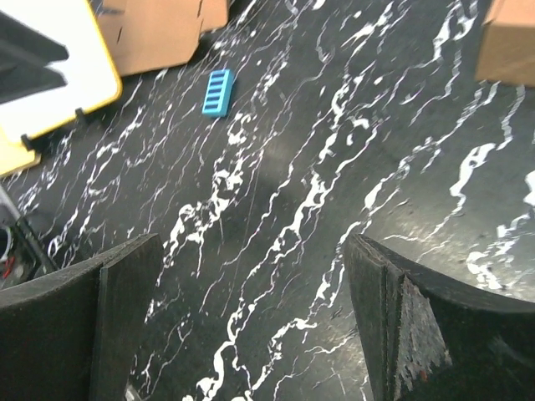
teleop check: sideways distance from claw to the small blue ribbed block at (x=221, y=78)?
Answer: Around 4.5 cm left.
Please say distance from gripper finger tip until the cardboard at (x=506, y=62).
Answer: The cardboard at (x=506, y=62) is 26.5 cm away.
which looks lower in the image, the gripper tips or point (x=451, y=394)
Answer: In the image, point (x=451, y=394) appears lower than the gripper tips.
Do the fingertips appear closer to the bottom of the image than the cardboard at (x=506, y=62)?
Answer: Yes.
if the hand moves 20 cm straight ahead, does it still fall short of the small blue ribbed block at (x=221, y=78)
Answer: yes
